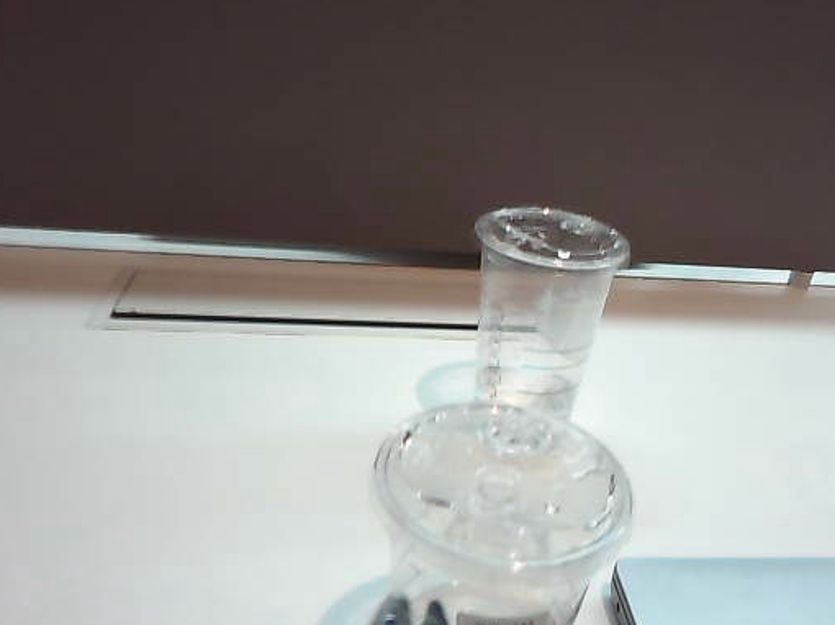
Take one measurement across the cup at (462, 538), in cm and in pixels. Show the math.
Real span ≈ 8.1 cm
Endpoints: (377, 495), (582, 598)
Span in pixels = √((582 - 377)² + (598 - 495)²) = 229 px
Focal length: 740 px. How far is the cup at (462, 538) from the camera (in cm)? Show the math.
Distance from the camera = focal length · real span / span in pixels = 740 · 8.1 / 229 = 26.2 cm
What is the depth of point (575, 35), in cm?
64.3
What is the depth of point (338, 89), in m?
0.64
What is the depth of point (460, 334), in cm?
63.7
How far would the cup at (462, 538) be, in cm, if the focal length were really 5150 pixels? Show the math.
Distance from the camera = focal length · real span / span in pixels = 5150 · 8.1 / 229 = 182.2 cm
